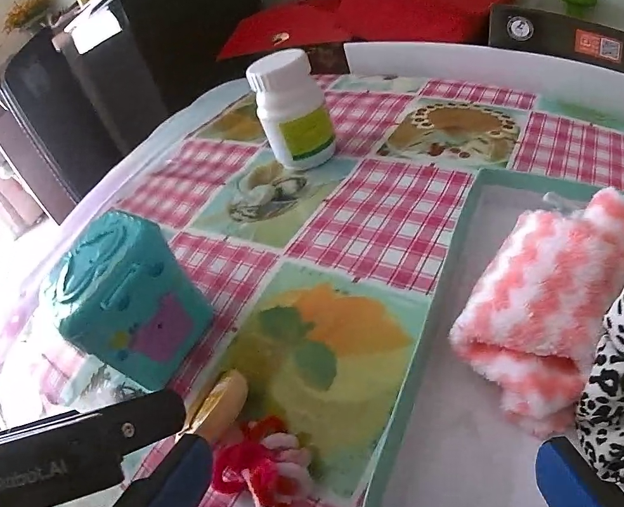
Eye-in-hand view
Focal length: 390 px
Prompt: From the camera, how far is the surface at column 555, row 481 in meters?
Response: 0.075

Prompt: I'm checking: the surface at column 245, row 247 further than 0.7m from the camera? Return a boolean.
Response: false

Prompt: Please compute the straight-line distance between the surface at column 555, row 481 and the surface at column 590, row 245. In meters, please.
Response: 0.098

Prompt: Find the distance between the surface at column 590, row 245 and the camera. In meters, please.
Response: 0.129

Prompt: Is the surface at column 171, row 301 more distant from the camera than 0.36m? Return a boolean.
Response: false

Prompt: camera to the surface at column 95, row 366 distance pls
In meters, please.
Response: 0.261

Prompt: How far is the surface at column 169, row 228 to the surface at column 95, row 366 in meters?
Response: 0.141

